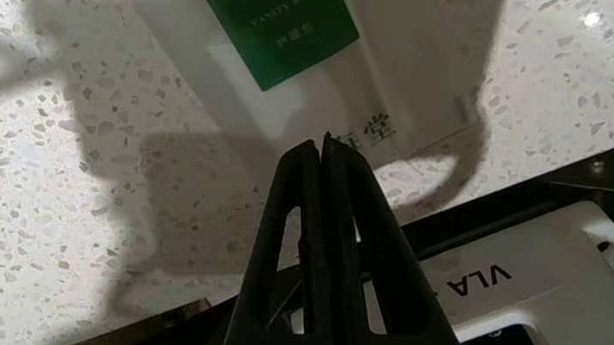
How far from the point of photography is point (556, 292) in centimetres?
29.7

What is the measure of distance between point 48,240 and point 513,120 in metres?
0.150

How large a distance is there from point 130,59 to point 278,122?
0.142 feet

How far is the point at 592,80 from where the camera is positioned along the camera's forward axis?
0.173m

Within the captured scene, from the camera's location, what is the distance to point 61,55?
0.140 meters

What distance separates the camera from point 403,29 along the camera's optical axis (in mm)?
152

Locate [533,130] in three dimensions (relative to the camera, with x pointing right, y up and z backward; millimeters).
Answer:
(71, 13, -180)

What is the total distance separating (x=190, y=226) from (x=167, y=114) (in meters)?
0.042

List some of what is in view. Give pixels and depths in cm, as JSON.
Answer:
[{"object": "translucent plastic sachet", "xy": [326, 1], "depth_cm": 13.9}]

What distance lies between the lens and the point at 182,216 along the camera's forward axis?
0.582 feet

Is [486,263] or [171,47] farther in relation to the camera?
[486,263]

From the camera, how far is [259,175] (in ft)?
0.561

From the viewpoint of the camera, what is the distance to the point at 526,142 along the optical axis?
7.19 inches

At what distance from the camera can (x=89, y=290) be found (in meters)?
0.190

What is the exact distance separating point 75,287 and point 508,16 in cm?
15.9

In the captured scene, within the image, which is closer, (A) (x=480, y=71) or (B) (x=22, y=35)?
(B) (x=22, y=35)

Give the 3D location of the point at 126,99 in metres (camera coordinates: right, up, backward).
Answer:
(-0.049, 0.020, -0.150)
